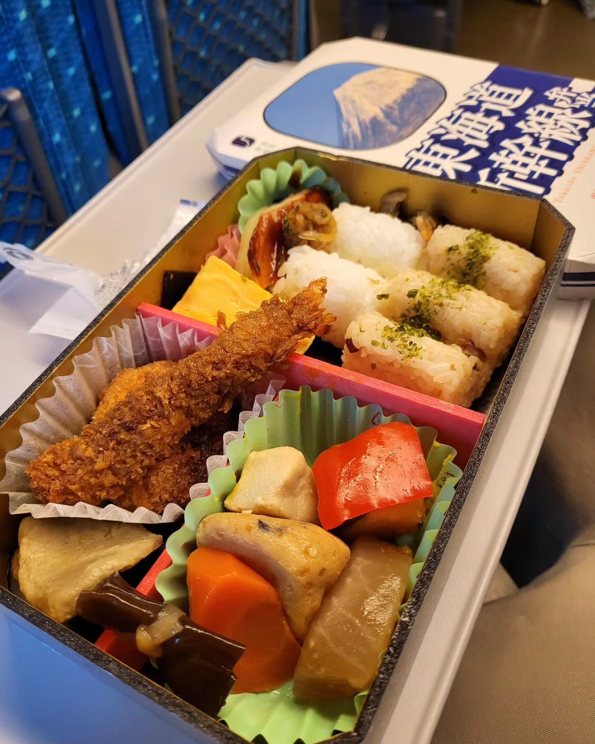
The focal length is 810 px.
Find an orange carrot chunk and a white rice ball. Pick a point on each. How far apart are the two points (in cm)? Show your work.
Orange carrot chunk: at (241, 617), depth ≈ 21.8 cm
White rice ball: at (412, 360), depth ≈ 27.7 cm
Offset in the image plane ≈ 8.8 cm
Depth offset = 27.7 - 21.8 = 5.9 cm
Distance = sqrt(offset in the image plane^2 + depth offset^2) = sqrt(8.8^2 + 5.9^2) = 10.6 cm
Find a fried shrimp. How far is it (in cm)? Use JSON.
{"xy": [174, 404], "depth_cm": 26.0}
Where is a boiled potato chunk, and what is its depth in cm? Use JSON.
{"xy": [281, 558], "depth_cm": 21.7}
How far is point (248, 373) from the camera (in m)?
0.268
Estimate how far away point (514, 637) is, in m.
0.282
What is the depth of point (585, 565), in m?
0.290
